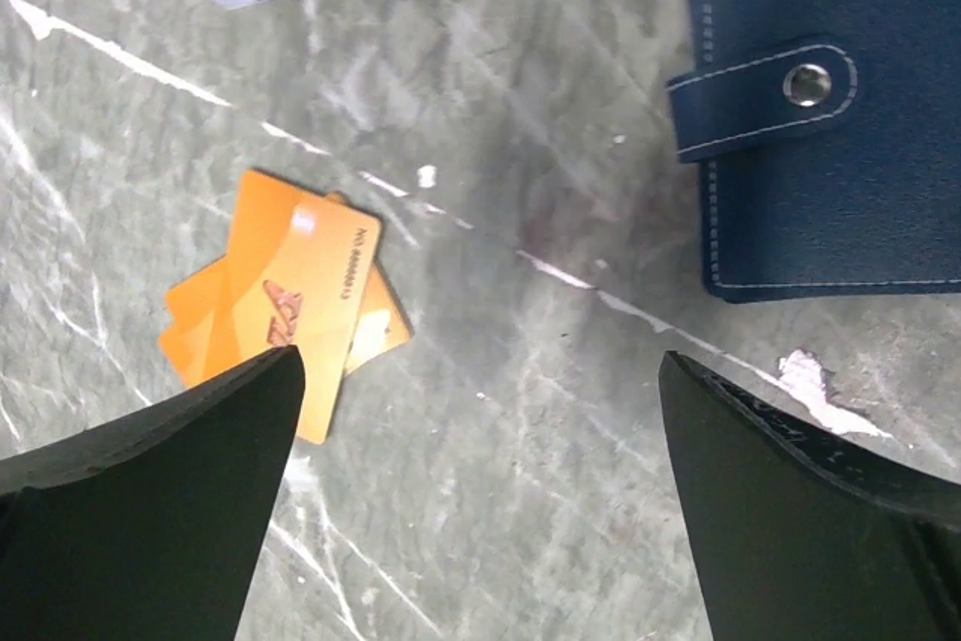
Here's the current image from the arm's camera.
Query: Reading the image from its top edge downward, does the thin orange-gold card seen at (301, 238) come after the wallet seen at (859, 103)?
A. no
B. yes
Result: B
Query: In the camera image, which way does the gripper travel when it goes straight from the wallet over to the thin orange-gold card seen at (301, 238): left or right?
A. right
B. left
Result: B
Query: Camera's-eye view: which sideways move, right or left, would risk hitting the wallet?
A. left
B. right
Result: B
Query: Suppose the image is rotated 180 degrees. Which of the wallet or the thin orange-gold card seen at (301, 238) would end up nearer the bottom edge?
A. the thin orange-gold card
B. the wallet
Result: B
